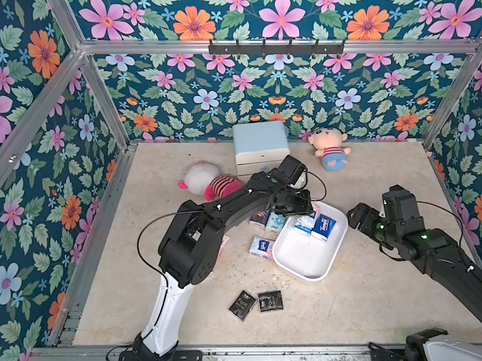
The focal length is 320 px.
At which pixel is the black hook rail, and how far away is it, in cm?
(237, 49), 93.9 cm
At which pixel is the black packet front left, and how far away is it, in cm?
(244, 301), 83.0 cm
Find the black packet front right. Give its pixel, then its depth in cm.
(268, 301), 83.3 cm
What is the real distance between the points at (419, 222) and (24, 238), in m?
0.908
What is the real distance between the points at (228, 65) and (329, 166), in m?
0.478
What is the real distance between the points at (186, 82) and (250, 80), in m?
0.218
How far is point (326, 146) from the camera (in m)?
1.130
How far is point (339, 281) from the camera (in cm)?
88.6
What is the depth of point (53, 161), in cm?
87.6
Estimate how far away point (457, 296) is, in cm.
52.9
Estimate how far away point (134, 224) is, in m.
1.009
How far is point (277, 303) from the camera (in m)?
0.825
